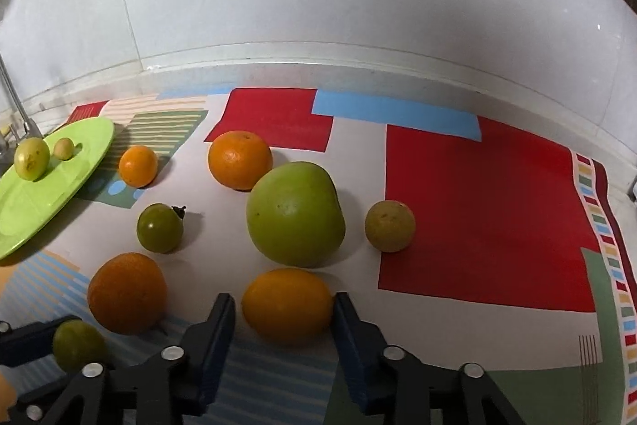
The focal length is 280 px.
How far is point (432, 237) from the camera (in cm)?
14.7
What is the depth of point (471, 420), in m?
0.045
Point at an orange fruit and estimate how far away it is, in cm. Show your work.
Location: (238, 156)
Endpoints: (217, 180), (259, 137)
Apparent size = √((259 - 217)² + (180 - 137)²) = 60 px
True size ≈ 3.8 cm
Depth = focal length · true size / apparent size = 280 · 3.8 / 60 = 17.7 cm
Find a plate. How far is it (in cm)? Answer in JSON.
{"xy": [42, 195], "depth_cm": 20.7}
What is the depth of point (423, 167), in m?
0.185
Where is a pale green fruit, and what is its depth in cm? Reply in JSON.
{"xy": [294, 218], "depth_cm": 11.6}
